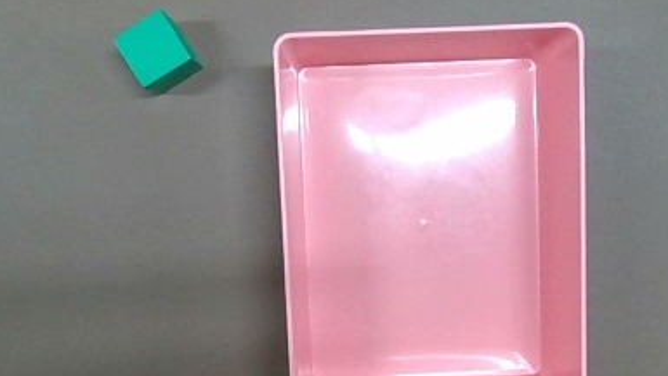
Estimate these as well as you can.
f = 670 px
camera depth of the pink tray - 62.0 cm
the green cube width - 5.3 cm
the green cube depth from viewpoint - 56.4 cm
